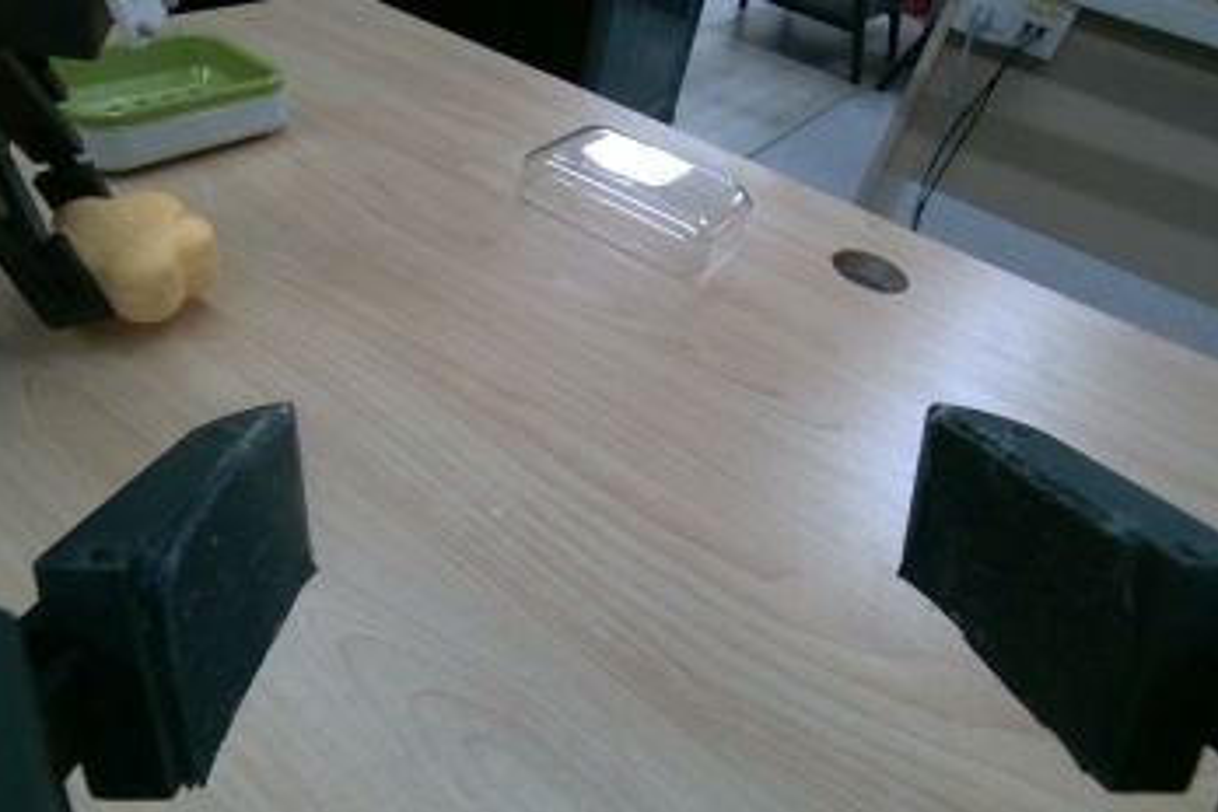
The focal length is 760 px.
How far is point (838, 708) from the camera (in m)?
0.25
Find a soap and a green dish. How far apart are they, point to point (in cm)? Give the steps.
Soap: at (141, 243), depth ≈ 29.7 cm
Green dish: at (166, 78), depth ≈ 47.5 cm
Gap across the image ≈ 16.8 cm
Depth gap = 47.5 − 29.7 = 17.8 cm
Straight-line distance = √(gap across the image² + depth gap²) = √(16.8² + 17.8²) = 24.5 cm
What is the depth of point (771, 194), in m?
0.53
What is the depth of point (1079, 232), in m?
1.38
